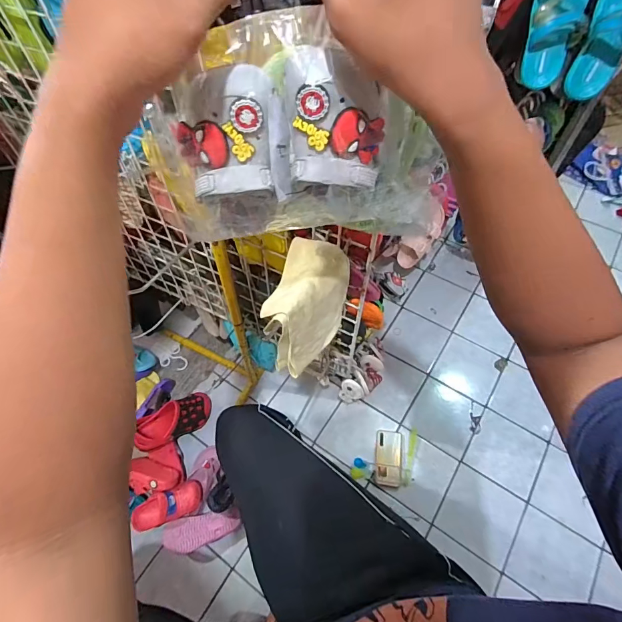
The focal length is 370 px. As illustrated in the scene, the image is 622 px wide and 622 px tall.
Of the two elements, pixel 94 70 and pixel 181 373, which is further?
pixel 181 373

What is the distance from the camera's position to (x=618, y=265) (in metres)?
1.45

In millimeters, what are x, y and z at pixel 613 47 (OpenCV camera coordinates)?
(504, -439, 624)

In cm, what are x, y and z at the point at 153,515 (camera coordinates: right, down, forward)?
(-41.3, 53.5, 98.0)

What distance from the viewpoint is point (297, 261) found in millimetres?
566

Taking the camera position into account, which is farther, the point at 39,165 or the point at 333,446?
the point at 333,446

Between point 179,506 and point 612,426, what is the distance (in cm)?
103.9

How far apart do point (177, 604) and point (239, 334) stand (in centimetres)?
72.4

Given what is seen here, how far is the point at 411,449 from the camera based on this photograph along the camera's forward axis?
3.674ft

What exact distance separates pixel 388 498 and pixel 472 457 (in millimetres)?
281

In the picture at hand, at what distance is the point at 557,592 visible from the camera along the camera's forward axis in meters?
0.92

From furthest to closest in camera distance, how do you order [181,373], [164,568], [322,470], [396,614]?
1. [181,373]
2. [164,568]
3. [322,470]
4. [396,614]

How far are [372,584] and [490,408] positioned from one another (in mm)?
830

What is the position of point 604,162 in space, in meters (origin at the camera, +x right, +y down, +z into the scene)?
(1.293, -0.655, 1.650)

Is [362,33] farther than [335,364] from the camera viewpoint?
No

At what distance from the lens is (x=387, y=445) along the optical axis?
1128mm

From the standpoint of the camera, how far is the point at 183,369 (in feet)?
4.15

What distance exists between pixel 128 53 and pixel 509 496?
1255 millimetres

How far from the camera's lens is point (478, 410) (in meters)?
1.17

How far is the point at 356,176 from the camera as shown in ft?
0.98

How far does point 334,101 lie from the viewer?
0.27 m

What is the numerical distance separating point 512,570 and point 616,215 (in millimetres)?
1438

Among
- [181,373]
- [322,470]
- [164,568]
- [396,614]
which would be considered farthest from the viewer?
[181,373]
